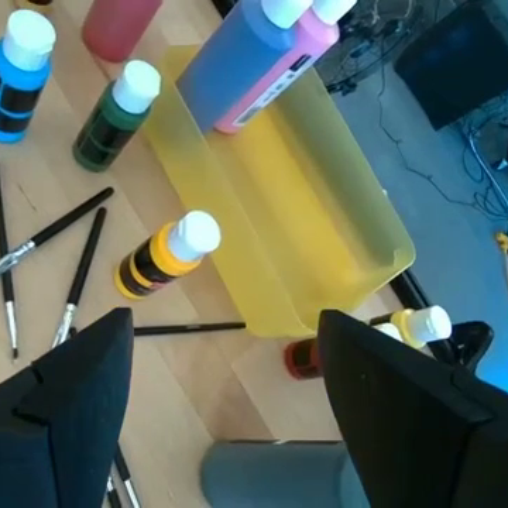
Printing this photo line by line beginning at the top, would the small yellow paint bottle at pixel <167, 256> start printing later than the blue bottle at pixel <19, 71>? yes
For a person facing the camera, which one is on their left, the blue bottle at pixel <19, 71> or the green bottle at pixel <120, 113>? the green bottle
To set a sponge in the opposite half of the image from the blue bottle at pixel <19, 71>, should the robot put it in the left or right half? right
